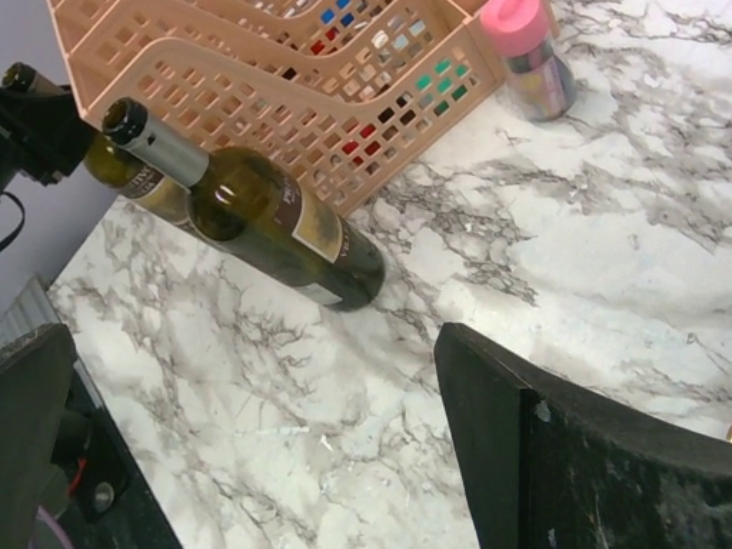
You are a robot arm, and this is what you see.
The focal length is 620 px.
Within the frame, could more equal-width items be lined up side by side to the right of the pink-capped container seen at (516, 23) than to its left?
No
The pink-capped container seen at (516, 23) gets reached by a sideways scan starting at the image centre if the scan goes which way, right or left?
Right
